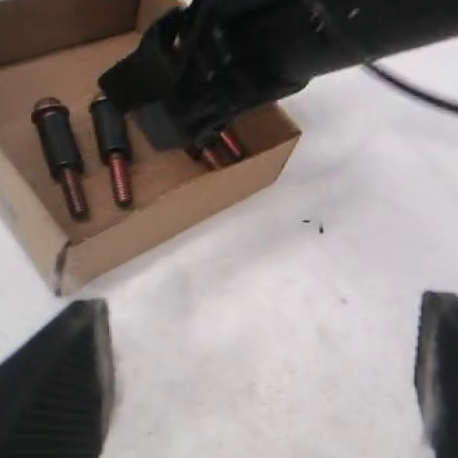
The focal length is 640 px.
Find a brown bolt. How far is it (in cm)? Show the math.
Location: (51, 116)
Endpoints: (47, 165), (79, 154)
Apparent span = √((79 - 47)² + (165 - 154)²) = 34 px
Physical span ≈ 1.8 cm
Distance from the camera = focal length × physical span / apparent span = 640 × 1.8 / 34 = 33.9 cm
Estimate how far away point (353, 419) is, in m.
0.321
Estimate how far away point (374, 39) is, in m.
0.248
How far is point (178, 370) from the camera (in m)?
0.311
